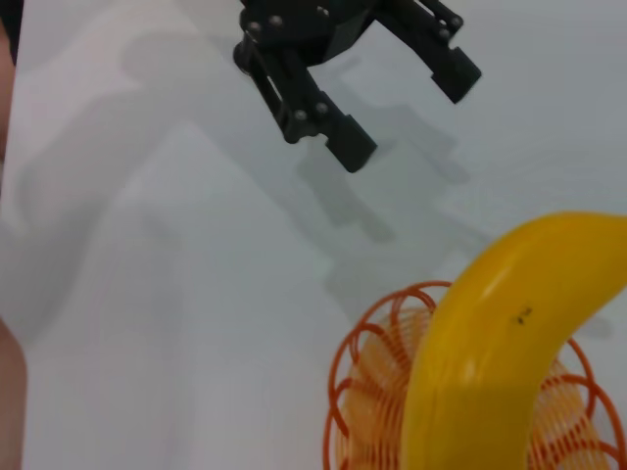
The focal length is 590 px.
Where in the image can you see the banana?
[480,353]

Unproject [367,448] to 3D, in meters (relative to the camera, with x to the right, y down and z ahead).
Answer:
(0.022, 0.097, 0.271)

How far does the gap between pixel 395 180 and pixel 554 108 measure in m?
0.133

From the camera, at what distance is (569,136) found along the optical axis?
404 mm

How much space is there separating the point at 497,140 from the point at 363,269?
0.458 feet

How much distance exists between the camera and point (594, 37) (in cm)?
46.6

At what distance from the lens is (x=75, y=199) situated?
372 millimetres

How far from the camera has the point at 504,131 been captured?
407 millimetres

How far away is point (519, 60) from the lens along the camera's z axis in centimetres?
45.0

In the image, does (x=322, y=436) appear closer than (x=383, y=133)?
Yes

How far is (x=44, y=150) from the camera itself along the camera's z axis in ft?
1.297

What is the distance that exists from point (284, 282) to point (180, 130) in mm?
142

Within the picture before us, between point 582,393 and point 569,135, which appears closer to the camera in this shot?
point 582,393

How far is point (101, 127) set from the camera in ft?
1.338

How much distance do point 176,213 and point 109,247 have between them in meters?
0.044

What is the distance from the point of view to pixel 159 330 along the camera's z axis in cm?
32.1

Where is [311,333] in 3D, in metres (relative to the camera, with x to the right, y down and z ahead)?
(-0.005, 0.053, 0.320)
